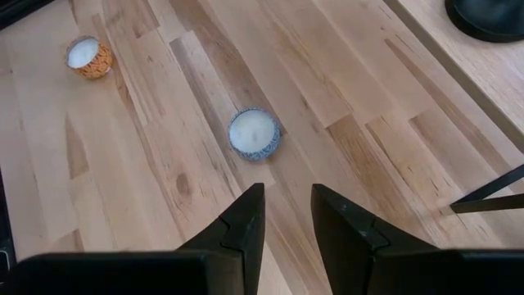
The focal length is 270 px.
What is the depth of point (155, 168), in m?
0.364
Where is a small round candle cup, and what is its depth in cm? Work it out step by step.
Position in the image: (88, 56)
Edges: (70, 44), (107, 71)
Size in the image = sqrt((107 - 70)^2 + (71 - 44)^2) = 46 px
Physical size ≈ 6.9 cm
Distance from the camera = focal length * physical size / size in the image = 270 * 6.9 / 46 = 40.5 cm
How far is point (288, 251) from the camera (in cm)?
30.8
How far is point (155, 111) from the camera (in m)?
0.389
